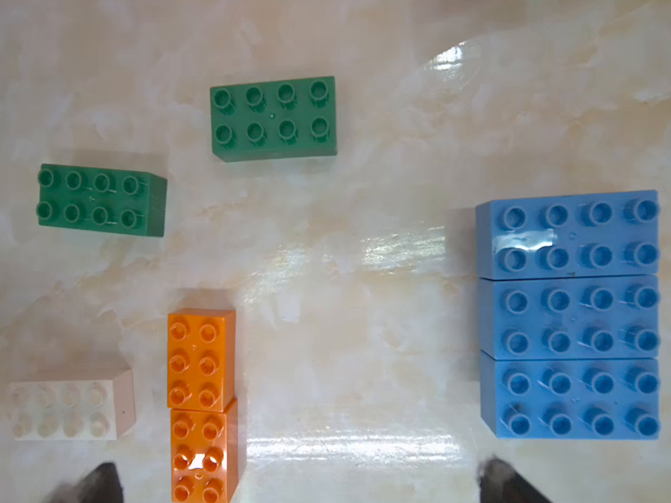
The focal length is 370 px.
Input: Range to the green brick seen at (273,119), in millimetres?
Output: around 190 mm
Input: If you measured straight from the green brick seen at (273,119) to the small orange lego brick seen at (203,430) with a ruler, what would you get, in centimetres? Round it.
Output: around 15 cm
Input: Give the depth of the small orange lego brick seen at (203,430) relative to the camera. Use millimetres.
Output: around 194 mm
